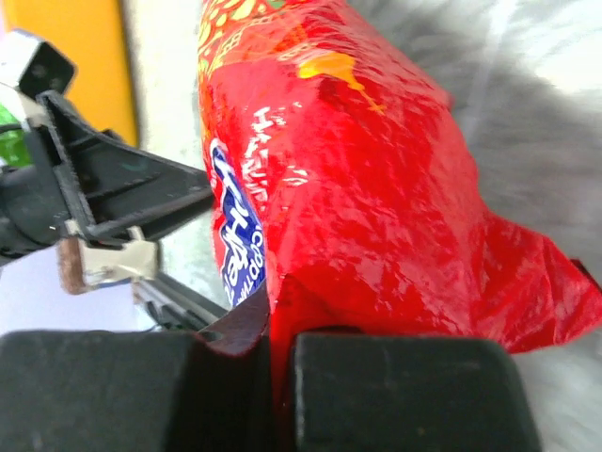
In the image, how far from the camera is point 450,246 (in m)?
0.086

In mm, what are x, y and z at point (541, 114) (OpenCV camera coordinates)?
(82, -39, 129)

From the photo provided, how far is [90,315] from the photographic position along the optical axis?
663 mm

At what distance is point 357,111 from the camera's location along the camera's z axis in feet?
0.293

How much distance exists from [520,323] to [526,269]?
16mm

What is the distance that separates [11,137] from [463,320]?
21.92 inches

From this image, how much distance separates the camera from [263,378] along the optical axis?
2.21 inches

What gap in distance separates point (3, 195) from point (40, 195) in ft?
0.083

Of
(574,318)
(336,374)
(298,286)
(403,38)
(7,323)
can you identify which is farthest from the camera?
(7,323)

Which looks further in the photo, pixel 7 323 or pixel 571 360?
pixel 7 323

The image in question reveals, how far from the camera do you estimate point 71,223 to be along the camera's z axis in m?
0.233

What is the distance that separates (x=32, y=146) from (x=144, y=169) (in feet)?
0.241

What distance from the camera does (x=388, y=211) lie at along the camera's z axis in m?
0.081

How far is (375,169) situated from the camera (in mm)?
84

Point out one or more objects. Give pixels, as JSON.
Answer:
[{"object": "red film", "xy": [376, 188]}]

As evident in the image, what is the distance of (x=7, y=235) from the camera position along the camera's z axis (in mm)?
250

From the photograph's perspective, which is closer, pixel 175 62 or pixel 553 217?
pixel 553 217

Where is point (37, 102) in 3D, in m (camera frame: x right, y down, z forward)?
(-0.202, -0.091, 0.272)
